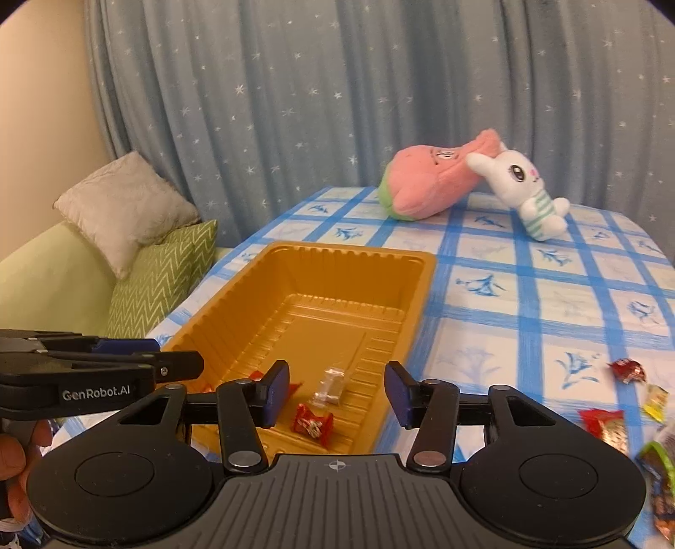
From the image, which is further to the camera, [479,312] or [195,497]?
[479,312]

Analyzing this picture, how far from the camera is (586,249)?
0.402 metres

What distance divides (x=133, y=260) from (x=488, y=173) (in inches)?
39.69

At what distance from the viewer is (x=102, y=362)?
107 mm

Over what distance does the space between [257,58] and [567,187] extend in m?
0.876

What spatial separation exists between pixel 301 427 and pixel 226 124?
961 millimetres

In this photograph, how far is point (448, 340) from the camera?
31.3cm

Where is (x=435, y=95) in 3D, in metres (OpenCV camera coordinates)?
(0.247, -0.495, 0.655)

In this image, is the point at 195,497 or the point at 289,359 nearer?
the point at 195,497

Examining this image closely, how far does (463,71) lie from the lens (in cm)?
51.2

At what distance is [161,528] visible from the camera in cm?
3.4

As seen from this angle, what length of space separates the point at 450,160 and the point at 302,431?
46.6 cm

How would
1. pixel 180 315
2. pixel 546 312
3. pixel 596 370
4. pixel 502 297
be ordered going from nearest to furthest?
pixel 596 370, pixel 546 312, pixel 502 297, pixel 180 315

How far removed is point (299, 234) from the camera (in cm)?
57.5

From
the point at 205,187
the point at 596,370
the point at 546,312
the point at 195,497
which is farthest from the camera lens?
the point at 205,187

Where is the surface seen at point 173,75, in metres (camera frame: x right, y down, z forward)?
(-0.579, -0.767, 0.809)

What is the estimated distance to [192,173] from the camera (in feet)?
3.349

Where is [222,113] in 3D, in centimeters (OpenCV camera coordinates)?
(-36.7, -57.1, 84.7)

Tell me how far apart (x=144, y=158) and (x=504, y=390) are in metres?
1.428

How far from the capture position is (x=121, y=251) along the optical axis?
2.772 feet

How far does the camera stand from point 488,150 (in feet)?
1.412

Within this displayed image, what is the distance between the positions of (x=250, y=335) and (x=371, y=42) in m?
0.700
